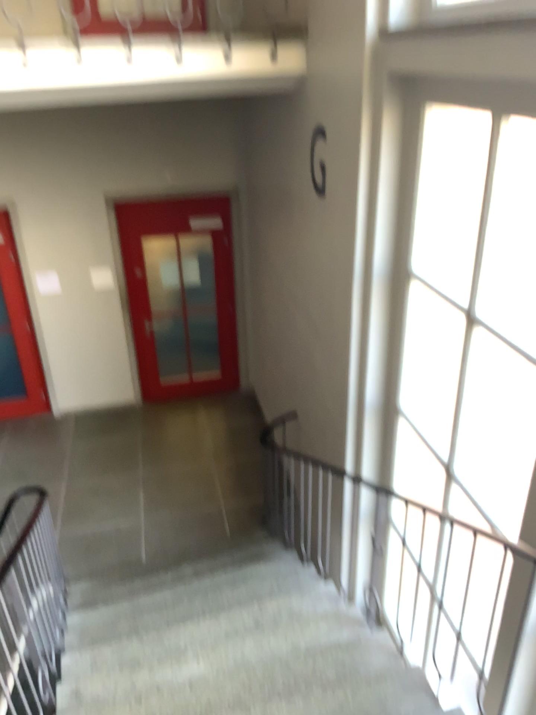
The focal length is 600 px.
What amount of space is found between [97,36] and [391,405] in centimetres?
264

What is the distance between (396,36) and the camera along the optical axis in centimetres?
261

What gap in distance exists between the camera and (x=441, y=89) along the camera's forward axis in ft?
8.48

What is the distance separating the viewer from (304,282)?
435 centimetres

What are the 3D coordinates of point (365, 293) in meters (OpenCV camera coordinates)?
(0.55, -0.35, 3.42)

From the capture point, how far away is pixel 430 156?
111 inches

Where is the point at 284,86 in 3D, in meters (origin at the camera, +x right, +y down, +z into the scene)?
(0.10, -1.76, 3.94)

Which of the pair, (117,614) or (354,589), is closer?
(354,589)

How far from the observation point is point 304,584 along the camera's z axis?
381 centimetres

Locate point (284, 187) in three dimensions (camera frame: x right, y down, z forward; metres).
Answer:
(0.12, -1.28, 4.58)

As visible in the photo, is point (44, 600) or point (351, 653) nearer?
point (351, 653)

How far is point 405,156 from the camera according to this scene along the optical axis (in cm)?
301

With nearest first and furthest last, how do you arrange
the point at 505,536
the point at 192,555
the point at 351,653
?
the point at 505,536
the point at 351,653
the point at 192,555

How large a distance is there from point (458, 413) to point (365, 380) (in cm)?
83

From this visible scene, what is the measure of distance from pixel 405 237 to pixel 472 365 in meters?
0.88

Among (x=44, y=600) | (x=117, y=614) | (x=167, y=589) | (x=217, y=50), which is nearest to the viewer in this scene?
(x=44, y=600)

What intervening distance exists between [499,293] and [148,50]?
241 centimetres

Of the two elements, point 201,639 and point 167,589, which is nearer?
point 201,639

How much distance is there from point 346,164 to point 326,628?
8.17ft

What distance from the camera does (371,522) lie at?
3.04 metres

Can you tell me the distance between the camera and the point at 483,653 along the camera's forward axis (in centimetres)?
214

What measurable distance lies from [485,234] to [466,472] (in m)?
1.07

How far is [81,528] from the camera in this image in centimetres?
486
